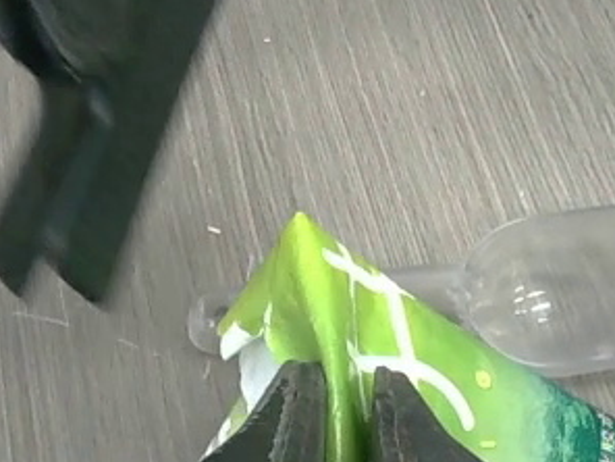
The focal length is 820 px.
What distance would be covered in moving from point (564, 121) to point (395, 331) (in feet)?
0.752

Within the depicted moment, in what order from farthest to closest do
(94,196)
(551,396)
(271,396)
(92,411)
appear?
(92,411) > (551,396) > (94,196) > (271,396)

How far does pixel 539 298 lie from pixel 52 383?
20.7 cm

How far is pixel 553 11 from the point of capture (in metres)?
0.383

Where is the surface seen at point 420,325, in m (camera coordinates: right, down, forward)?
(0.023, 0.020, 0.167)

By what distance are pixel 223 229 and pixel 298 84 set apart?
0.080 metres

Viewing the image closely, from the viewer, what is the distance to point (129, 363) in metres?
0.350

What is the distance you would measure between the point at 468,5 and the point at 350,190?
111mm

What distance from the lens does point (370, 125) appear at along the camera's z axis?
37.6 cm

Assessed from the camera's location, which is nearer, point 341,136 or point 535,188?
point 535,188

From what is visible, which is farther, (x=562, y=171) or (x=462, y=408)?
(x=562, y=171)

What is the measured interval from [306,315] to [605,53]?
0.275 m

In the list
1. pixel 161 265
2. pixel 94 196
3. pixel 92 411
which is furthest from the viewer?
pixel 161 265

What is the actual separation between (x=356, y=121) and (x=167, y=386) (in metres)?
0.145

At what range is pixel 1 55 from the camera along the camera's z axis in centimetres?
43.5

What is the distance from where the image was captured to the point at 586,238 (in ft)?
1.074

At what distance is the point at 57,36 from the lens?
14.4 centimetres

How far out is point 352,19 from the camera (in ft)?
1.322

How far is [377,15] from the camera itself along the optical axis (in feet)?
1.315

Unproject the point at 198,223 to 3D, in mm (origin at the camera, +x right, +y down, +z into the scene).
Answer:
(-48, -3, 372)

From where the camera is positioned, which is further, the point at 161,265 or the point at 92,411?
the point at 161,265

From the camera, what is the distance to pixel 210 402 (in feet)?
1.102

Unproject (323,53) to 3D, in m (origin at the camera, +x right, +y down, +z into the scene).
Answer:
(0.008, -0.085, 0.398)
